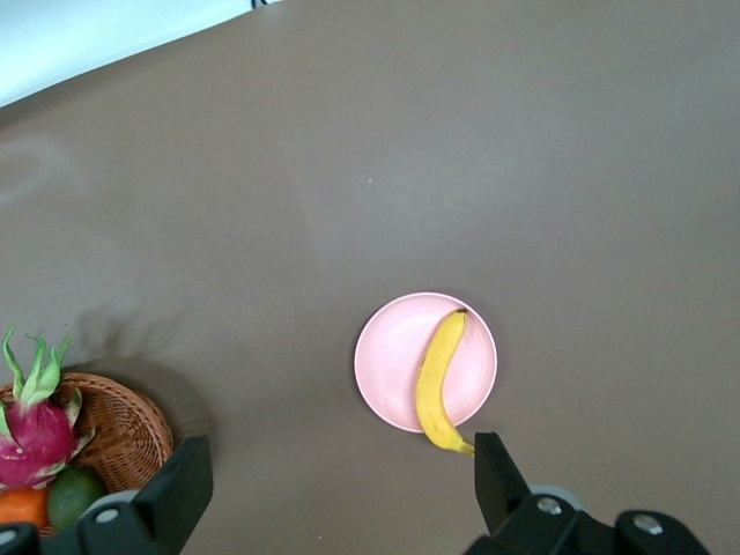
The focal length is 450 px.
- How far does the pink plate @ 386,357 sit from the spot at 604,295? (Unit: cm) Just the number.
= 32.2
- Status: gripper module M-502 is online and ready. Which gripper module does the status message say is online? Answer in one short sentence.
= The status message says module M-502 is online.
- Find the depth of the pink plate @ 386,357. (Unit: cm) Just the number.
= 63.3
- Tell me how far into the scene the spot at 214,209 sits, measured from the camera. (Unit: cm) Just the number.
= 62.6
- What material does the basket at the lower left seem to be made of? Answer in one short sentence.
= The basket seems to be made of woven brown wicker.
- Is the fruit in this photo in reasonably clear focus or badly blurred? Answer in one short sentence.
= The fruit is in reasonably clear focus.
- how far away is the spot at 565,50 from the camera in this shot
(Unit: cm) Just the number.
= 61.1
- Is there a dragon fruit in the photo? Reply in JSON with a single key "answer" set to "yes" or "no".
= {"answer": "yes"}
